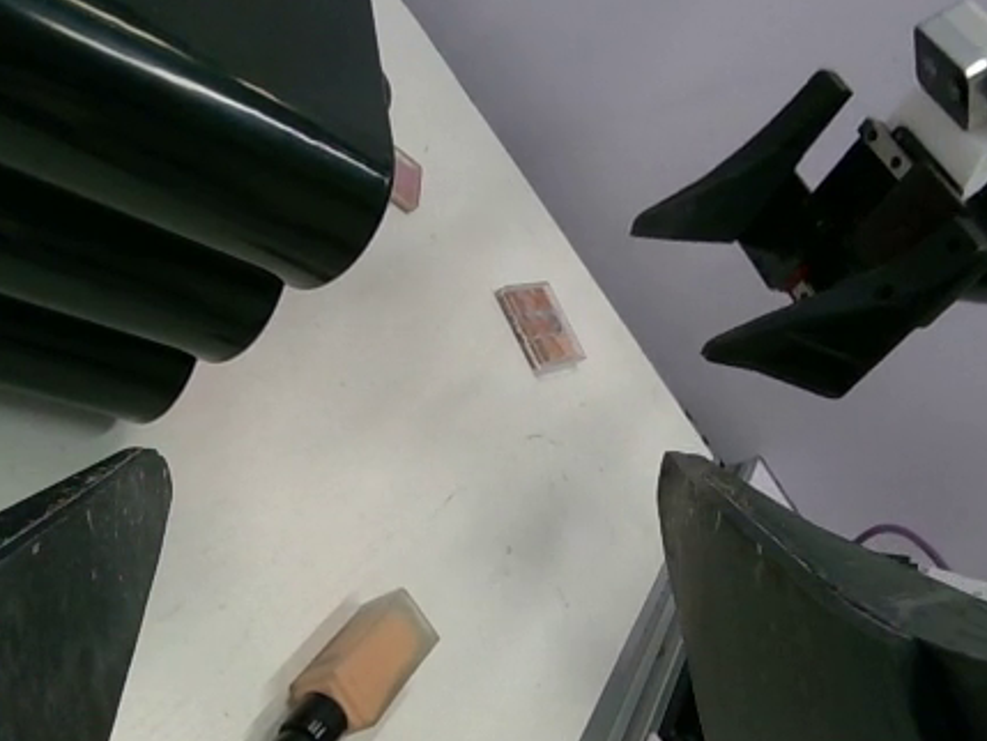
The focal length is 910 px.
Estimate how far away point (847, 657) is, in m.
0.081
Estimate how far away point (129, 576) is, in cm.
13.4
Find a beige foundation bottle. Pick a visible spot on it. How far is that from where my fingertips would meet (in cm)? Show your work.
Where the fingertips would meet: at (408, 472), depth ≈ 14.9 cm
Beige foundation bottle: at (369, 661), depth ≈ 39.8 cm
Ahead = object depth − fingertip depth = 39.8 − 14.9 = 24.9 cm
Right of the fingertips ≈ -2.6 cm
Down from the fingertips ≈ 11.2 cm
Straight-line distance = √(ahead² + right² + down²) = √(24.9² + (-2.6)² + 11.2²) = 27.4 cm
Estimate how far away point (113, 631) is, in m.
0.128
